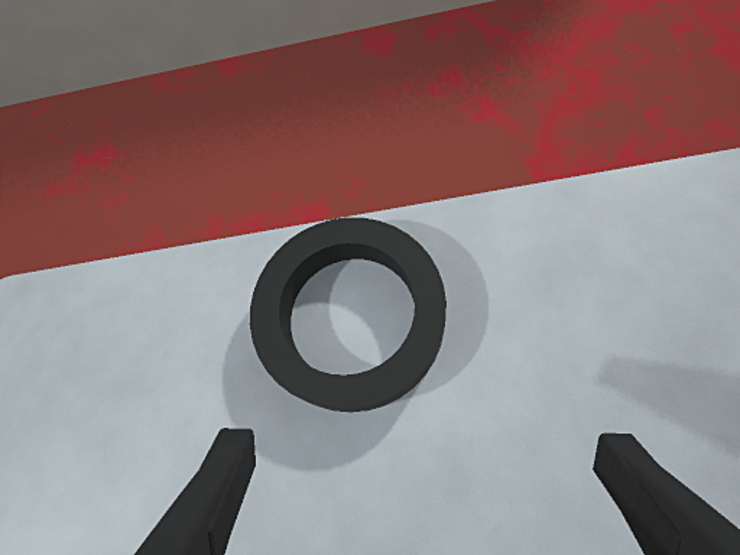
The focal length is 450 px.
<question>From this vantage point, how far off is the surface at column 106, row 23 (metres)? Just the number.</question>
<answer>0.608</answer>
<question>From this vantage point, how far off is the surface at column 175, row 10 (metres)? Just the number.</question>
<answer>0.606</answer>
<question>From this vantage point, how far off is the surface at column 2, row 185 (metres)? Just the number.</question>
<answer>0.344</answer>
